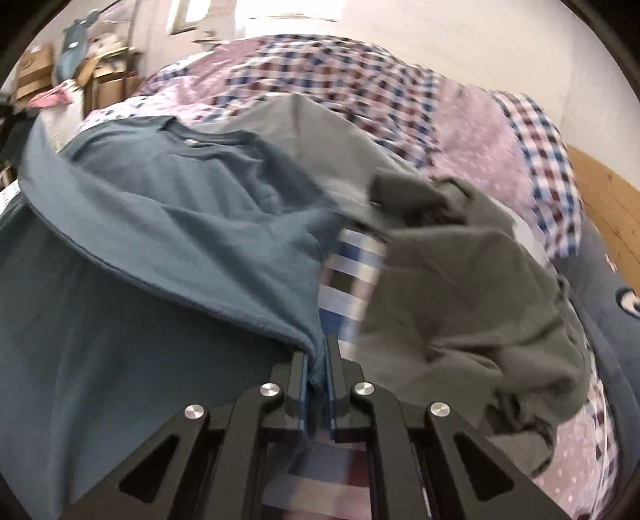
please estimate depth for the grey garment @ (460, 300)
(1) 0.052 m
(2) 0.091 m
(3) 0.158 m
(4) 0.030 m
3
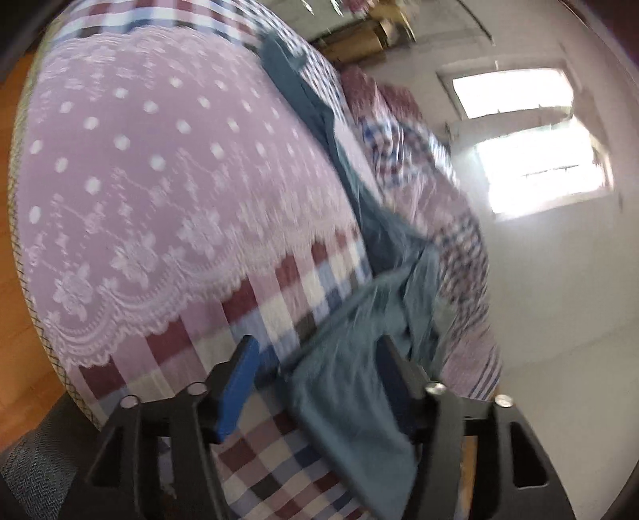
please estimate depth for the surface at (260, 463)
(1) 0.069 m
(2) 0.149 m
2
